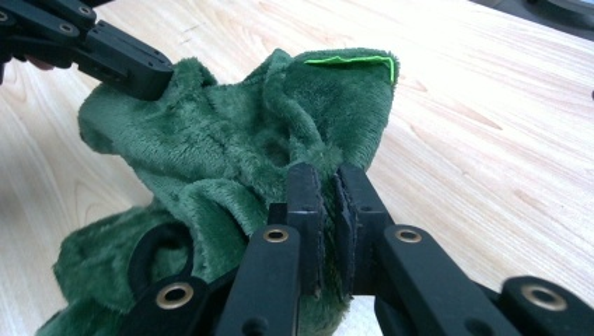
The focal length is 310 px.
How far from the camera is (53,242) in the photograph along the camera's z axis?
0.690 ft

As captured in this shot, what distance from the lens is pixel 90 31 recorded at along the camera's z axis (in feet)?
0.47

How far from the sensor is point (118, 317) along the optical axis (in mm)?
150

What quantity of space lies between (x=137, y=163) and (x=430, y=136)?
0.22 meters

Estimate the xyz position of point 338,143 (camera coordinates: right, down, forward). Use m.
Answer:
(0.016, -0.009, 0.111)

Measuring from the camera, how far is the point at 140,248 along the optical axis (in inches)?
6.82

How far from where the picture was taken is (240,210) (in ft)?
0.36

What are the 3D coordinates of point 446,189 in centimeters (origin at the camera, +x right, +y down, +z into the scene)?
(11.0, 1.5, 22.1)

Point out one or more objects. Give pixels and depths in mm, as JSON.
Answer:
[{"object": "tag", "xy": [350, 62], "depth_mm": 131}, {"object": "fleece", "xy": [224, 153], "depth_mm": 129}]

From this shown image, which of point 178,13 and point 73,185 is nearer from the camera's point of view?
point 73,185

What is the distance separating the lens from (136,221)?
7.38 inches

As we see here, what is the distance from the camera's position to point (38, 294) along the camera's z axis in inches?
7.47

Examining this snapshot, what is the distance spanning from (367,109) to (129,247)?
0.15 m

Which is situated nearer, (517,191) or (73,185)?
(517,191)

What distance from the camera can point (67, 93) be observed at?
306 mm

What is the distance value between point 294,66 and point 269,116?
2.6 centimetres

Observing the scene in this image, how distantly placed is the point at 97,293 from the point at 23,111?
0.24 meters

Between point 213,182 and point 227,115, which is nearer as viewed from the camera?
point 213,182
